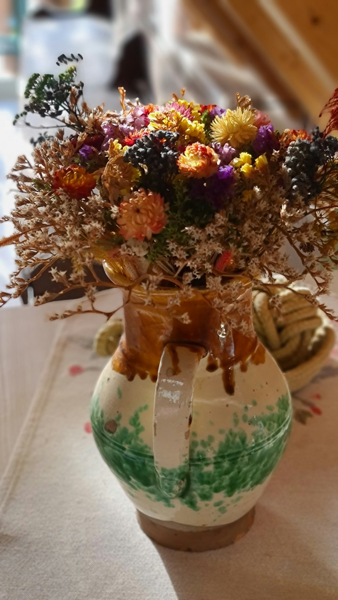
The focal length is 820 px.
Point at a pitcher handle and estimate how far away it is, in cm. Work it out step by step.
Pixel: (174, 415)
Opposite edges: (169, 497), (179, 344)
Apparent span = √((179 − 169)² + (497 − 344)²) = 153 px
Real span ≈ 11.1 cm
Depth = focal length × real span ÷ apparent span = 820 × 11.1 ÷ 153 = 59.5 cm
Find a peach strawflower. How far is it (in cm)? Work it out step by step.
Pixel: (142, 215)
Opposite edges: (125, 238), (158, 194)
Apparent span = √((158 − 125)² + (238 − 194)²) = 55 px
Real span ≈ 3.6 cm
Depth = focal length × real span ÷ apparent span = 820 × 3.6 ÷ 55 = 53.7 cm
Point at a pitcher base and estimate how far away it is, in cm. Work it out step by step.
Pixel: (195, 534)
Opposite edges: (144, 532), (248, 530)
Apparent span = √((248 − 144)² + (532 − 530)²) = 104 px
Real span ≈ 8.7 cm
Depth = focal length × real span ÷ apparent span = 820 × 8.7 ÷ 104 = 68.6 cm
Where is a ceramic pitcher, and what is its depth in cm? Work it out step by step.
Pixel: (190, 418)
Opposite edges: (170, 290), (203, 548)
Apparent span = √((203 − 170)² + (548 − 290)²) = 260 px
Real span ≈ 20.2 cm
Depth = focal length × real span ÷ apparent span = 820 × 20.2 ÷ 260 = 63.7 cm
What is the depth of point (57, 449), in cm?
82.1
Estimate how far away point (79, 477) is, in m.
0.785
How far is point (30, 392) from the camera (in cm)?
92.1
